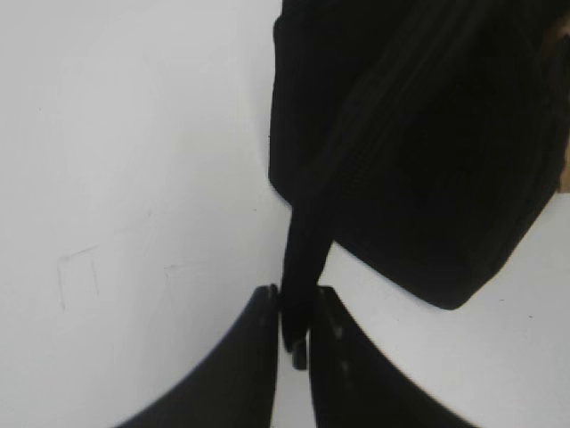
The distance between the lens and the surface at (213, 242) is 32.0 cm.
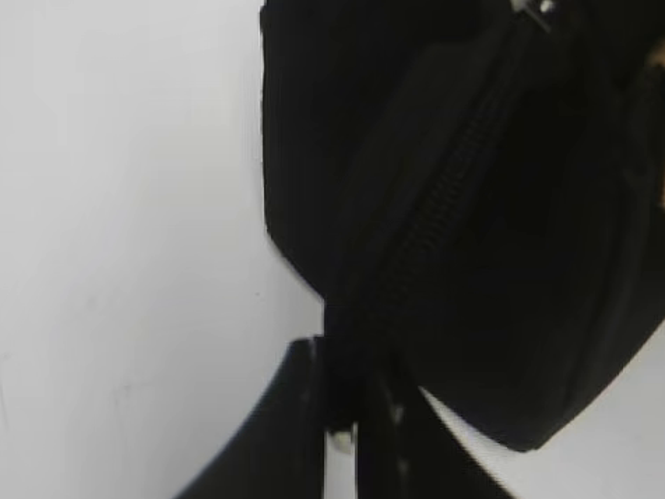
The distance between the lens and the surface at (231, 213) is 34.6 cm.
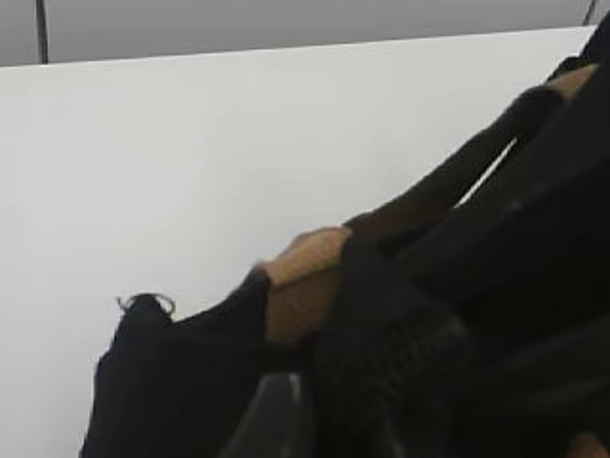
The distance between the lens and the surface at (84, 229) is 46.1 cm.
